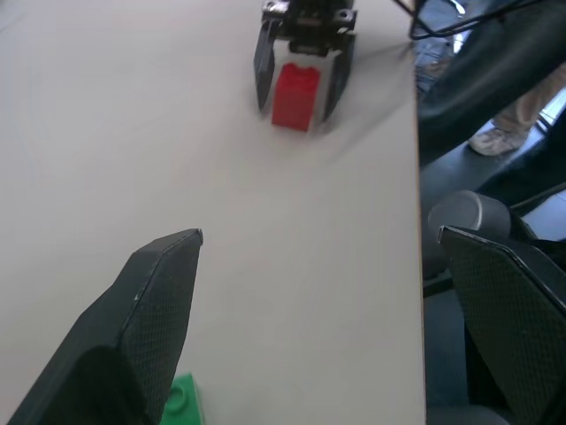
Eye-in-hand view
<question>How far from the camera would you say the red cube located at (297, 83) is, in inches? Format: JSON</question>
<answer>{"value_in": 11}</answer>
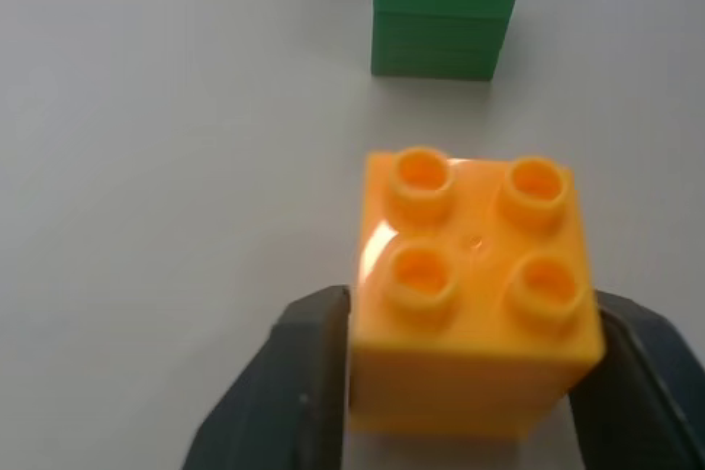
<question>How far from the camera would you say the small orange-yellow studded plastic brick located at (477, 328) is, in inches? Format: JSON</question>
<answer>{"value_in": 3}</answer>
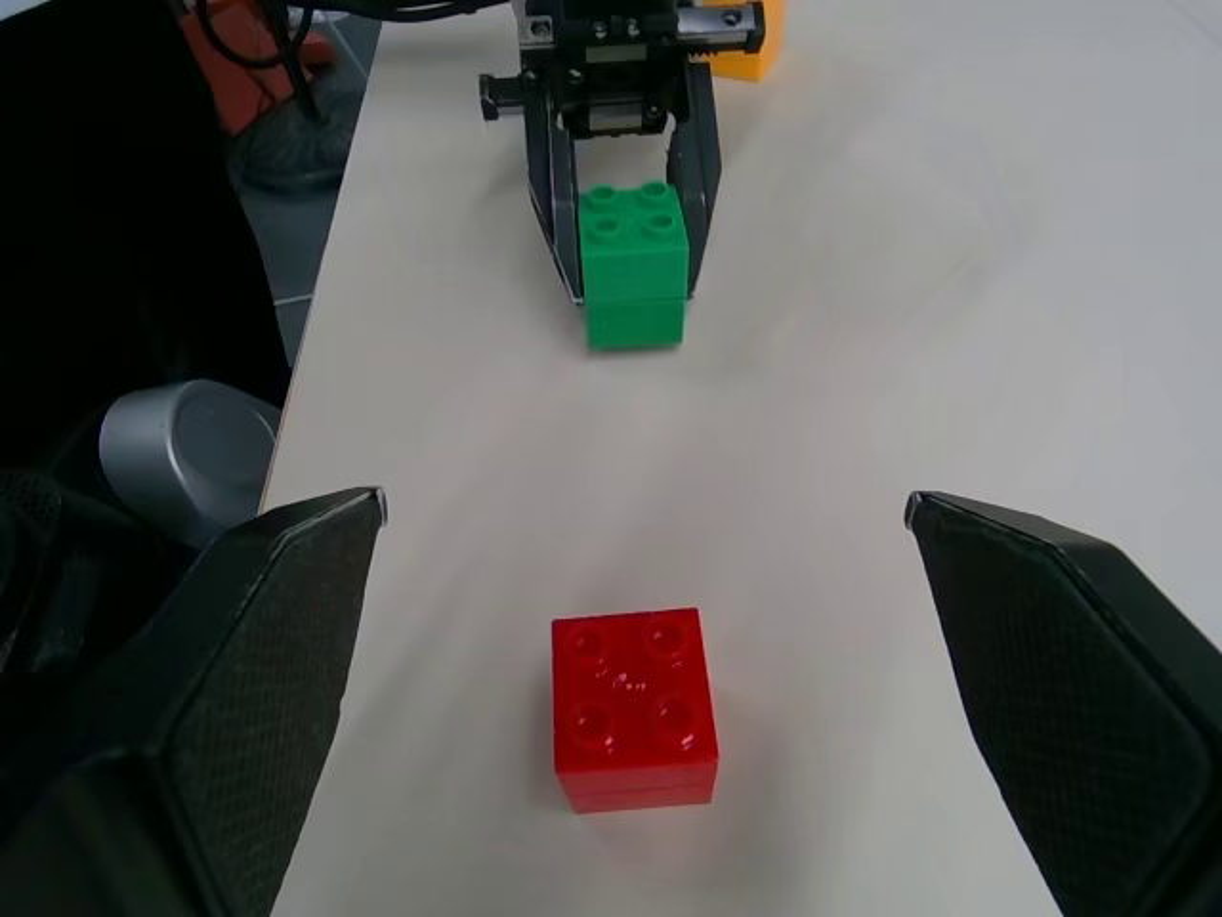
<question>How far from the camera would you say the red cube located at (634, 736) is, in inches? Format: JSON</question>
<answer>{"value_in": 5}</answer>
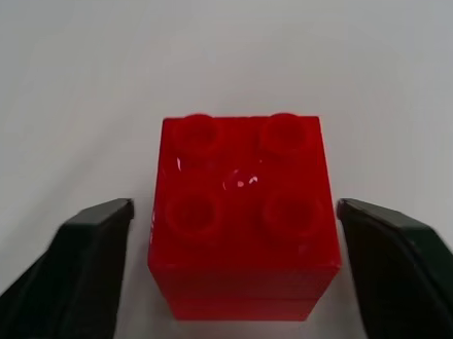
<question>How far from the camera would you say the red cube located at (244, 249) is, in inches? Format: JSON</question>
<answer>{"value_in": 3}</answer>
